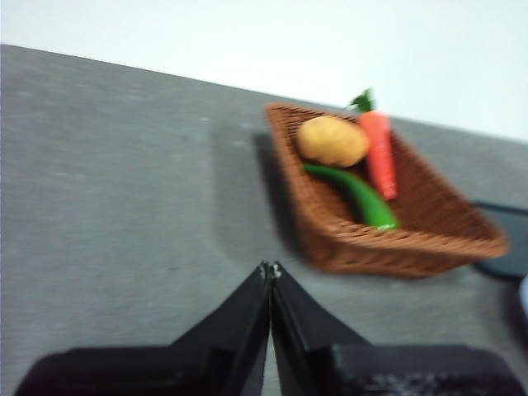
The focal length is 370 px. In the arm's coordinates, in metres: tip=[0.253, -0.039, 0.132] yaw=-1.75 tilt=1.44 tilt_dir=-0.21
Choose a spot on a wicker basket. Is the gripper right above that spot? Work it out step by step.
Wicker basket: at (431, 249)
Where the gripper would land: below the picture
Gap right in the picture ~ 0.147 m
Gap up in the picture ~ 0.141 m
Picture right, in the arm's axes = (cos(yaw), sin(yaw)) = (cos(-1.75), sin(-1.75)) = (-0.178, -0.984)
Picture up, in the arm's axes = (-sin(yaw), cos(yaw)) = (0.984, -0.178)
Move = gap right * picture right + gap up * picture up = 0.147 * (-0.178, -0.984) + 0.141 * (0.984, -0.178) = (0.113, -0.170) m
Goal = tip + move = (0.253, -0.039) + (0.113, -0.170) = (0.366, -0.209) m
Distance to move = sqrt(0.113**2 + (-0.170)**2) = 0.204 m
Lined up (within 0.02 m)? 0.204 >= 0.02, so no
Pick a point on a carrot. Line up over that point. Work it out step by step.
Carrot: at (374, 123)
Where the gripper would land: below the picture
Gap right in the picture ~ 0.151 m
Gap up in the picture ~ 0.389 m
Picture right, in the arm's axes = (cos(yaw), sin(yaw)) = (cos(-1.75), sin(-1.75)) = (-0.178, -0.984)
Picture up, in the arm's axes = (-sin(yaw), cos(yaw)) = (0.984, -0.178)
Move = gap right * picture right + gap up * picture up = 0.151 * (-0.178, -0.984) + 0.389 * (0.984, -0.178) = (0.356, -0.218) m
Goal = tip + move = (0.253, -0.039) + (0.356, -0.218) = (0.609, -0.257) m
Distance to move = sqrt(0.356**2 + (-0.218)**2) = 0.417 m
Lined up before the move (within 0.02 m)? 0.417 >= 0.02, so no
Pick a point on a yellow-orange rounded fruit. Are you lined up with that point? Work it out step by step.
Yellow-orange rounded fruit: at (334, 142)
Where the gripper would land: below the picture
Gap right in the picture ~ 0.095 m
Gap up in the picture ~ 0.343 m
Picture right, in the arm's axes = (cos(yaw), sin(yaw)) = (cos(-1.75), sin(-1.75)) = (-0.178, -0.984)
Picture up, in the arm's axes = (-sin(yaw), cos(yaw)) = (0.984, -0.178)
Move = gap right * picture right + gap up * picture up = 0.095 * (-0.178, -0.984) + 0.343 * (0.984, -0.178) = (0.321, -0.155) m
Goal = tip + move = (0.253, -0.039) + (0.321, -0.155) = (0.574, -0.194) m
Distance to move = sqrt(0.321**2 + (-0.155)**2) = 0.356 m
Lined up (within 0.02 m)? 0.356 >= 0.02, so no
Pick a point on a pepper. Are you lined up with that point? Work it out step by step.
Pepper: at (376, 214)
Where the gripper would land: below the picture
Gap right in the picture ~ 0.121 m
Gap up in the picture ~ 0.205 m
Picture right, in the arm's axes = (cos(yaw), sin(yaw)) = (cos(-1.75), sin(-1.75)) = (-0.178, -0.984)
Picture up, in the arm's axes = (-sin(yaw), cos(yaw)) = (0.984, -0.178)
Move = gap right * picture right + gap up * picture up = 0.121 * (-0.178, -0.984) + 0.205 * (0.984, -0.178) = (0.180, -0.156) m
Goal = tip + move = (0.253, -0.039) + (0.180, -0.156) = (0.433, -0.195) m
Distance to move = sqrt(0.180**2 + (-0.156)**2) = 0.238 m
Lined up (within 0.02 m)? 0.238 >= 0.02, so no
